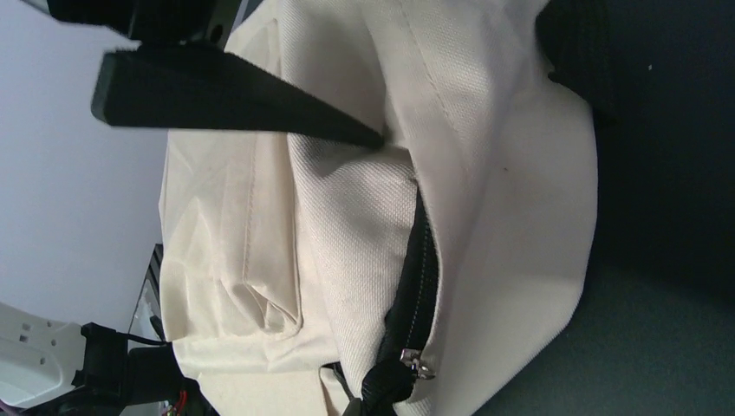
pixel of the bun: not in this picture
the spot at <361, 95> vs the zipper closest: the zipper
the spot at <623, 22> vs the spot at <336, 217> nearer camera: the spot at <336, 217>
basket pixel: can't see any basket
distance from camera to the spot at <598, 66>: 16.0 cm
